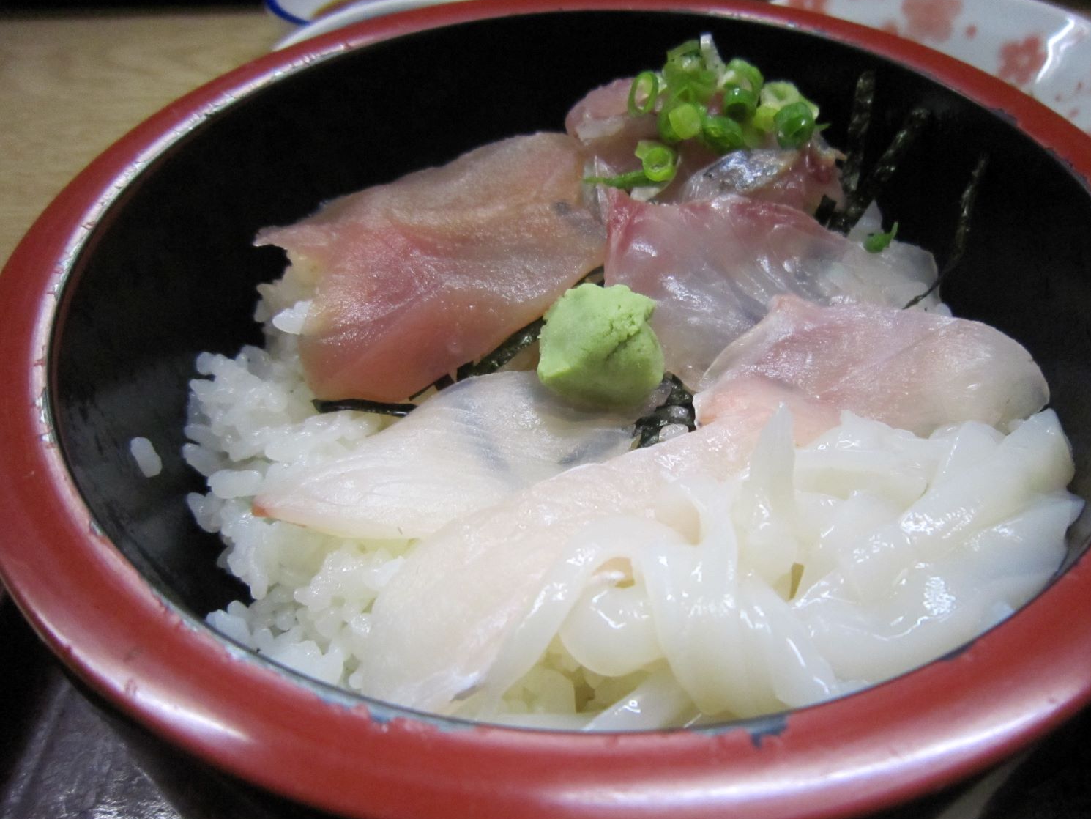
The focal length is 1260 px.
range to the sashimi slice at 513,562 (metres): 0.175
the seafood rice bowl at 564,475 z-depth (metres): 0.186
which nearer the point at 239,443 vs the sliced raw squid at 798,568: sliced raw squid at 798,568
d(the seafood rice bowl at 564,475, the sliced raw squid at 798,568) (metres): 0.037
